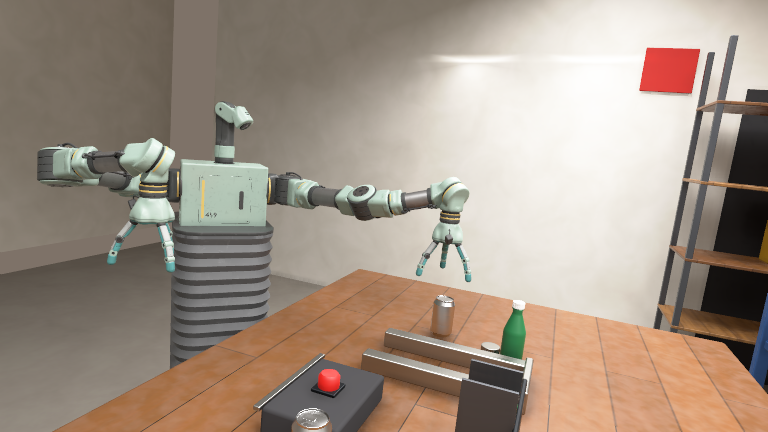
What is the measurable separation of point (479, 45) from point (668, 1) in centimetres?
131.2

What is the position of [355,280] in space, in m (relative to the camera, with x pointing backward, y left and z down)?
(-1.939, 0.115, 0.261)

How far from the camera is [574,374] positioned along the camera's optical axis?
1.29 metres

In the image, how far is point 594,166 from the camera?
360.1 centimetres

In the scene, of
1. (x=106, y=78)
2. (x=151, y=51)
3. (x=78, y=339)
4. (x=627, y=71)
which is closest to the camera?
(x=78, y=339)

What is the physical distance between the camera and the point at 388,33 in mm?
4051

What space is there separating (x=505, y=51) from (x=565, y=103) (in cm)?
61.6

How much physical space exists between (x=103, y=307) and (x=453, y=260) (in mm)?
2729

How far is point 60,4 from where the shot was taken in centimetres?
474.6

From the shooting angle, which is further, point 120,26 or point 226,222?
point 120,26

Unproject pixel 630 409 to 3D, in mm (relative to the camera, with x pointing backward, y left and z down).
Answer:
(-1138, -586, 460)

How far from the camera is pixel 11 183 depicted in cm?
457.0

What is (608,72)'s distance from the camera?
349.9cm

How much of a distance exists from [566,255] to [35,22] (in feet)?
17.29

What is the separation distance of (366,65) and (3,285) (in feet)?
11.18

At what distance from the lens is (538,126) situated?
371.0 cm

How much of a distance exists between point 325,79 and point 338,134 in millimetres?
505

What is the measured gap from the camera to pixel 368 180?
4266 millimetres

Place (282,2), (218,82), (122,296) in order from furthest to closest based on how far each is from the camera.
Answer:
1. (218,82)
2. (282,2)
3. (122,296)

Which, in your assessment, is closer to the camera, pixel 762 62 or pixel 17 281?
pixel 762 62

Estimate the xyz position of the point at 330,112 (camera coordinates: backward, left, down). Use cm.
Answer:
(-432.3, 48.3, -93.4)

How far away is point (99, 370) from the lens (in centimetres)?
266.8

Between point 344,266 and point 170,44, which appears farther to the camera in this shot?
point 170,44
